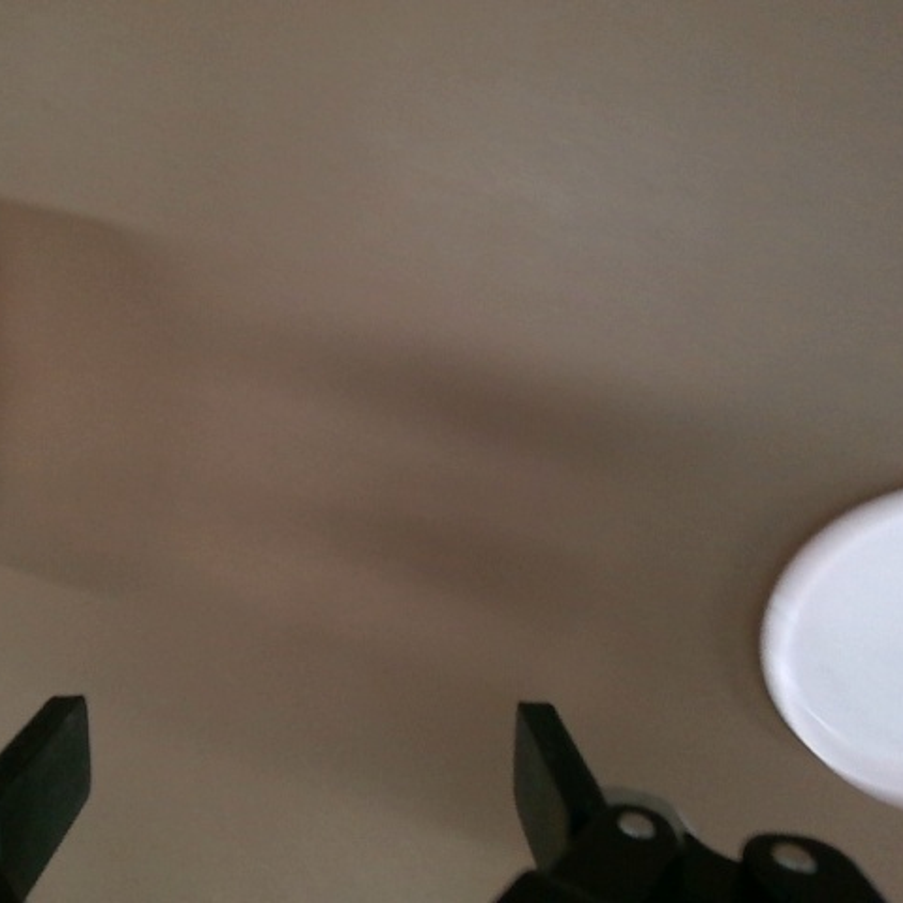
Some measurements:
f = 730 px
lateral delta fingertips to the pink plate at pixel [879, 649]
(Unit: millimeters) Right: 309 mm
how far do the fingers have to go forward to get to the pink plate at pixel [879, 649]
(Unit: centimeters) Around 23.3 cm
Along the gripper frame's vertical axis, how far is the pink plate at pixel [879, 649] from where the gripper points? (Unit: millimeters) Down: 79 mm
